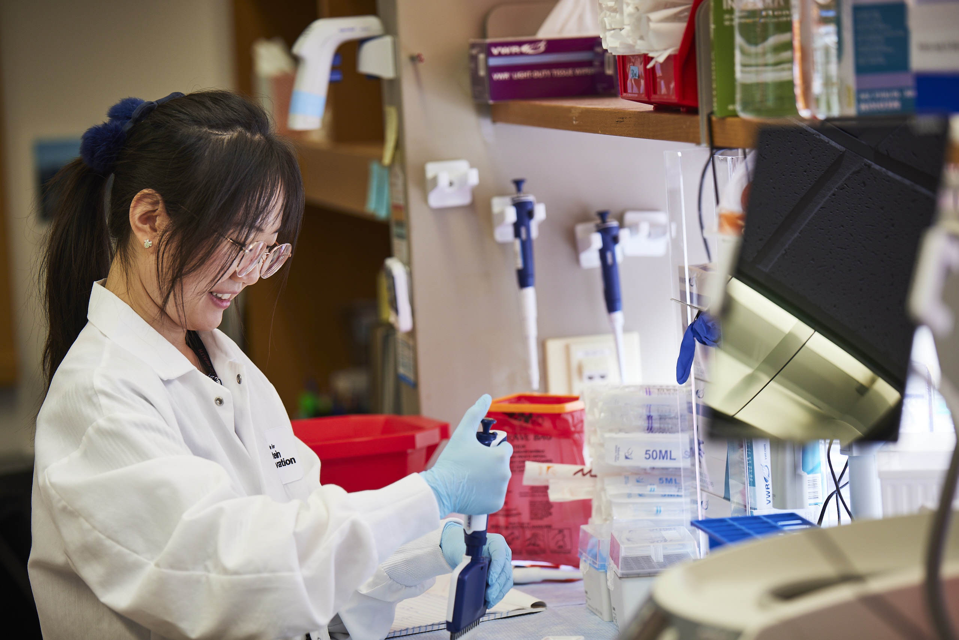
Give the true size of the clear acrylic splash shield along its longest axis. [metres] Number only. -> 0.39
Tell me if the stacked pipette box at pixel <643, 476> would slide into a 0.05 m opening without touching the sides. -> No.
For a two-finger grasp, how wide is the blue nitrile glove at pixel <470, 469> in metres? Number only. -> 0.09
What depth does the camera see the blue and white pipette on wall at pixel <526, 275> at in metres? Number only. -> 1.85
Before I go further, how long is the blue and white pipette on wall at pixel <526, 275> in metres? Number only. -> 0.28
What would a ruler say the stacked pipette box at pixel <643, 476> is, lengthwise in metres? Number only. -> 0.21
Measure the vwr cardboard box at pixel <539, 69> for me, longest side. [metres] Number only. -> 0.19
